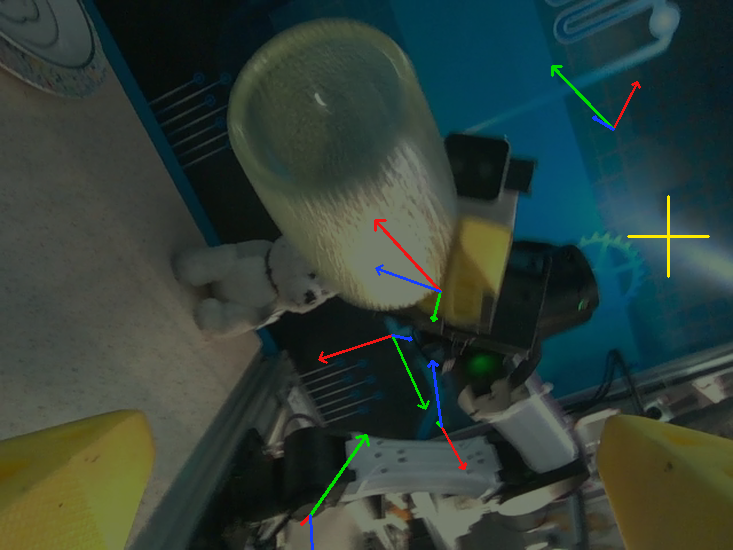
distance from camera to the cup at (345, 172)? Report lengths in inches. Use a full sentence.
The cup at (345, 172) sits 5.2 inches from the camera.
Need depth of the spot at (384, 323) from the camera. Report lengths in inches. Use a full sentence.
The spot at (384, 323) lies at roughly 31.6 inches from the camera.
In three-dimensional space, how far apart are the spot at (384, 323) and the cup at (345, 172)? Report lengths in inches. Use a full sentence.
Measured in 3D, the distance from the spot at (384, 323) to the cup at (345, 172) is 26.8 inches.
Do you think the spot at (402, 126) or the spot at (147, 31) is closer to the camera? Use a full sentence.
In the depth comparison of the spot at (402, 126) and the spot at (147, 31), the closer one is the spot at (402, 126).
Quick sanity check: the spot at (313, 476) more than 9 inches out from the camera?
Yes
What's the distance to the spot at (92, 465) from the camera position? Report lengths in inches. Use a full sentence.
From where the picture was taken, the spot at (92, 465) is about 3.0 inches away.
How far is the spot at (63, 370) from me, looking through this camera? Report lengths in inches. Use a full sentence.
The spot at (63, 370) appears at a camera distance of 15.2 inches.
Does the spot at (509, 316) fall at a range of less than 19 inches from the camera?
Yes
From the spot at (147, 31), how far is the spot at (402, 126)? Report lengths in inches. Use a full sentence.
The distance of the spot at (147, 31) from the spot at (402, 126) is about 29.3 inches.
